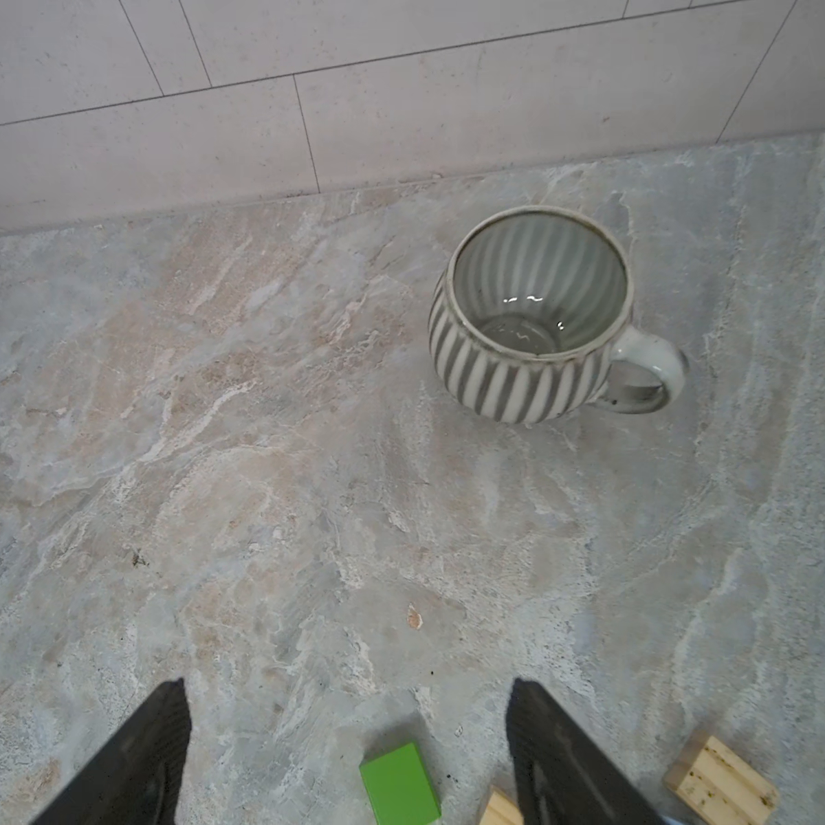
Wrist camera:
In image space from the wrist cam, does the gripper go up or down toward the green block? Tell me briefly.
Down.

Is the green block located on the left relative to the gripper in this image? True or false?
false

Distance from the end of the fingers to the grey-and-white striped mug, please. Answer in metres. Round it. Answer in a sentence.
I'd put it at 0.25 m.

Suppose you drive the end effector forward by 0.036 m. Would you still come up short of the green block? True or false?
true

